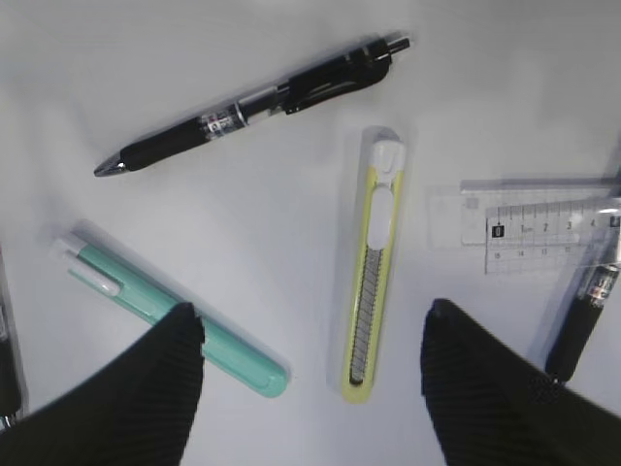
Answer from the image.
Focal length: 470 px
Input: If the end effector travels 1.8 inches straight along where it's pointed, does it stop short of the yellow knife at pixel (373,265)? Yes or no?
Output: Yes
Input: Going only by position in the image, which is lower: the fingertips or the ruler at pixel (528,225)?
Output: The fingertips are lower in the image.
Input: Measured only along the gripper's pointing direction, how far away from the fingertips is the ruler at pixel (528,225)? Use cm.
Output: Roughly 7.5 centimeters.
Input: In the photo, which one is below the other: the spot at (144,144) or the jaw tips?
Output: The jaw tips appear below the spot at (144,144) in the photo.
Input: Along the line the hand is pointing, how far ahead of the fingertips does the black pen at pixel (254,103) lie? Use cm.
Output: About 10.5 centimeters along the axis.
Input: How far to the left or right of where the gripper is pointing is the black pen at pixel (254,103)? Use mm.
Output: Just about 20 millimeters to the left.
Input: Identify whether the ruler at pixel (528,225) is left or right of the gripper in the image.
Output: Hmm, right.
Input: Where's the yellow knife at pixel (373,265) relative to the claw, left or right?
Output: Right, as far as I can tell.
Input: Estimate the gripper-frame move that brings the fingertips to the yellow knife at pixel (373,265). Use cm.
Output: Shift 3.1 centimeters to the right, 3.7 centimeters down and 8.7 centimeters forward.
